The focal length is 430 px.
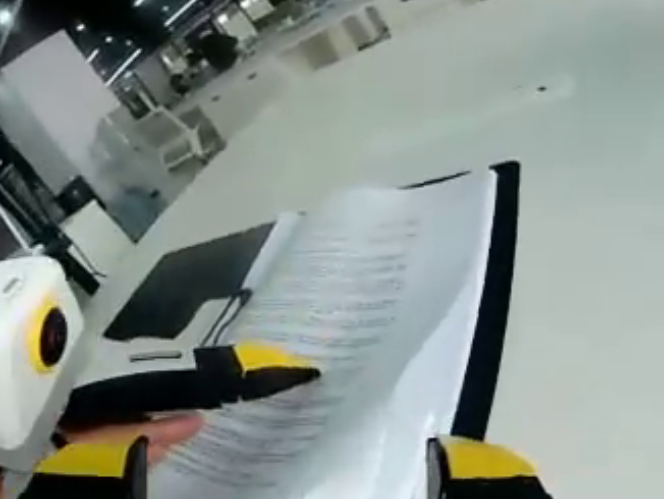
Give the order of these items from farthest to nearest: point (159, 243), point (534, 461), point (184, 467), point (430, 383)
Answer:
point (159, 243), point (184, 467), point (430, 383), point (534, 461)

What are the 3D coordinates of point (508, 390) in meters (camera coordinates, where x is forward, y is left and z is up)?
(0.176, -0.081, -0.062)

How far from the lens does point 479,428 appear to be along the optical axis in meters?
0.169

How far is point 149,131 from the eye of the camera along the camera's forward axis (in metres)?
3.286

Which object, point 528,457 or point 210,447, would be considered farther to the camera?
point 210,447

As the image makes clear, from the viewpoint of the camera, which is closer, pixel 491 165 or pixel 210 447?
pixel 210 447

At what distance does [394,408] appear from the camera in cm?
18.9

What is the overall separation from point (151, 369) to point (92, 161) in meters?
4.491

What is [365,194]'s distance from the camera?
1.212 feet

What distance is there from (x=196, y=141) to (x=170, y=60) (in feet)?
7.015

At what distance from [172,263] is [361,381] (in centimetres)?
40.3

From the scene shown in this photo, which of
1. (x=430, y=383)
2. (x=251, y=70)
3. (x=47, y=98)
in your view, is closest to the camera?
(x=430, y=383)

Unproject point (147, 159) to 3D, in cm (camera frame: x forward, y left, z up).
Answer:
(350.9, 161.6, 80.9)

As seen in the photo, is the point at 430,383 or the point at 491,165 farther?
the point at 491,165

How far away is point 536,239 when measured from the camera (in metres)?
0.236

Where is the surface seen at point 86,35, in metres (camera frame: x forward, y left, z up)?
(4.119, 2.876, 2.642)

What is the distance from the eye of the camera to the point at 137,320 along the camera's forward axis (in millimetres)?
464

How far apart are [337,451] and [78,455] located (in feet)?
0.418

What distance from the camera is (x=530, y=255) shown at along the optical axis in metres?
0.229

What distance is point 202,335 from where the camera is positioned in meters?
0.354

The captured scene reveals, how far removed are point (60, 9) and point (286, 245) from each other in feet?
16.862

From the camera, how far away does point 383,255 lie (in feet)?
0.961

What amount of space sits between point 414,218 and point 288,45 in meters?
2.697
